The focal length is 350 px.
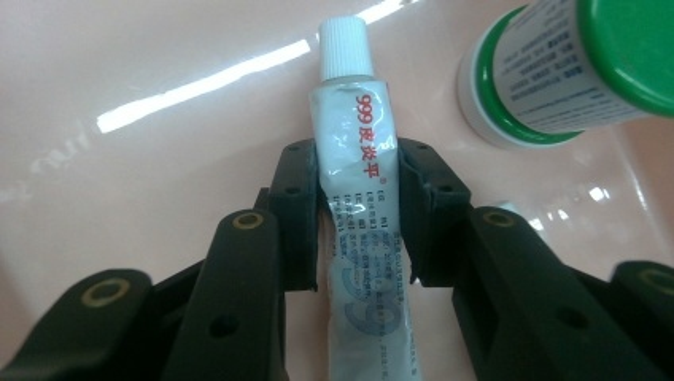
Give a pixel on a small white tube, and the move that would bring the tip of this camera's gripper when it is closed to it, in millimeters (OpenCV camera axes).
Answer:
(361, 238), offset (2, 18, -10)

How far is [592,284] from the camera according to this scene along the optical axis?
0.069 metres

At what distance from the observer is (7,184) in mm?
107

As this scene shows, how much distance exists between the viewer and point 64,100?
4.21 inches

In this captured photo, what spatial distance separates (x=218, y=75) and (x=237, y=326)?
0.082m

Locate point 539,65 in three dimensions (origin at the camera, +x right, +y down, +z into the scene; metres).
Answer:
(0.043, -0.027, 0.072)

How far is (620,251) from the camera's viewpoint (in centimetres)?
11.3

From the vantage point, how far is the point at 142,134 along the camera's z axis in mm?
108

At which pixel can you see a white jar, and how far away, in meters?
(557, 72), 0.068 meters

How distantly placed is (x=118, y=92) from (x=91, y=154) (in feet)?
0.070

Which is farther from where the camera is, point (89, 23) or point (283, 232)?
point (89, 23)

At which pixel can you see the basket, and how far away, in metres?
(159,102), 0.108 metres

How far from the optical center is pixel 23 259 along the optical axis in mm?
107

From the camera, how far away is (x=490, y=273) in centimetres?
6.5

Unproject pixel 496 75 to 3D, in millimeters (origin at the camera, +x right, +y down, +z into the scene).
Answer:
(41, -30, 89)

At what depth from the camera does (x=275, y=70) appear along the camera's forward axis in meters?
0.108

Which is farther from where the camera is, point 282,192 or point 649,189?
point 649,189

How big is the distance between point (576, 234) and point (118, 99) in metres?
0.154
